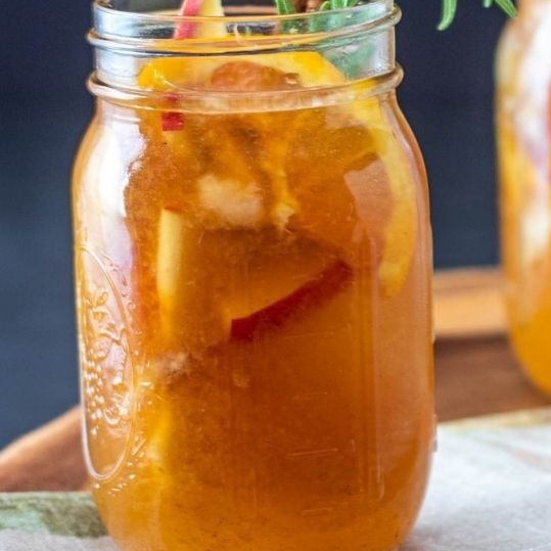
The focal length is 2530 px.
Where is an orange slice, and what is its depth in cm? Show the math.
Location: (308, 150)
Edge pixels: (161, 57), (414, 234)
Size in pixels = √((414 - 161)² + (234 - 57)²) = 309 px
True size ≈ 6.5 cm
Depth = focal length × true size / size in pixels = 2530 × 6.5 / 309 = 53.2 cm
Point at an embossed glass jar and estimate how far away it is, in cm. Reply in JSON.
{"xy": [250, 290], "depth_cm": 52.8}
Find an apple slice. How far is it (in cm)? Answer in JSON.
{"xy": [194, 31], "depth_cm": 53.2}
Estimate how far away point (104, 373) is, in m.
0.551
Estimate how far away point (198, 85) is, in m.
0.532
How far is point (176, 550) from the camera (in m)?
0.545
